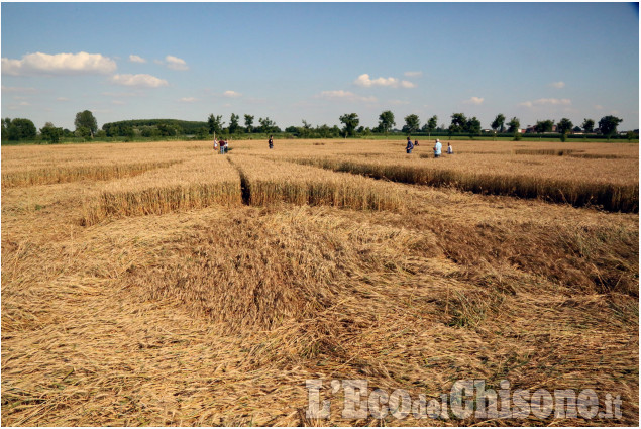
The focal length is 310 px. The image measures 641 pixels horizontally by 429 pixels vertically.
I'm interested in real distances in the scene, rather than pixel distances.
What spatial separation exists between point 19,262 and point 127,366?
4421 mm

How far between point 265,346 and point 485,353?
2.45 meters

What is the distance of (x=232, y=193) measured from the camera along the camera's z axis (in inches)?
425

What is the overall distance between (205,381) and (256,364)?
1.78 ft

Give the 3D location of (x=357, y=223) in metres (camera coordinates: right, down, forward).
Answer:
(0.95, 0.23, 7.86)

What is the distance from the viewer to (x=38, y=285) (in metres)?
4.98

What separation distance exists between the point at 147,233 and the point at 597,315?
828cm

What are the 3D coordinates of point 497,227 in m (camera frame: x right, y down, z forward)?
(4.54, 0.34, 7.97)

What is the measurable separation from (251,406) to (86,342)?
2378 mm

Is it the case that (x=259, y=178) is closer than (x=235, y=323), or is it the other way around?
(x=235, y=323)

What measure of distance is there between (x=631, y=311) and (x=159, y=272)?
7.20 meters

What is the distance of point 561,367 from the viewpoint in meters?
3.05

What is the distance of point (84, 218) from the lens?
28.8 ft

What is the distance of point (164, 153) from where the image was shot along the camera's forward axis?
26578 mm

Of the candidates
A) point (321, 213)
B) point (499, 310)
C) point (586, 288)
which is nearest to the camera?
point (499, 310)

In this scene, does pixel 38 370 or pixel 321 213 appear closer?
pixel 38 370

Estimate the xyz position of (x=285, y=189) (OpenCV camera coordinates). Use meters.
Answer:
(-1.24, -0.88, 10.87)

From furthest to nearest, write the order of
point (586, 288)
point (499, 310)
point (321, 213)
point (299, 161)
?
point (299, 161) → point (321, 213) → point (586, 288) → point (499, 310)

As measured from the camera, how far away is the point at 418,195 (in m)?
12.8

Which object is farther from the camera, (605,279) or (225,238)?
(225,238)

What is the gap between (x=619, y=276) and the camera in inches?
204

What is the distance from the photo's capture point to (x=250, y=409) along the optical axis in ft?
9.19

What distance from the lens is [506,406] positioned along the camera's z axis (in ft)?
8.73
